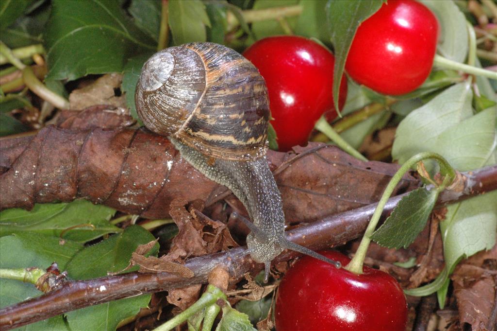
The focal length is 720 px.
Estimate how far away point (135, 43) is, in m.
0.158
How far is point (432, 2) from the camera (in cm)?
15.6
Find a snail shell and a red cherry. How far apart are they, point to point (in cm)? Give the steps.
Snail shell: at (206, 100), depth ≈ 13.6 cm
Red cherry: at (295, 84), depth ≈ 14.9 cm
Offset in the image plane ≈ 1.8 cm
Depth offset = 14.9 - 13.6 = 1.3 cm
Straight-line distance = √(offset in the image plane² + depth offset²) = √(1.8² + 1.3²) = 2.2 cm
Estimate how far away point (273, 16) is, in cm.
16.5
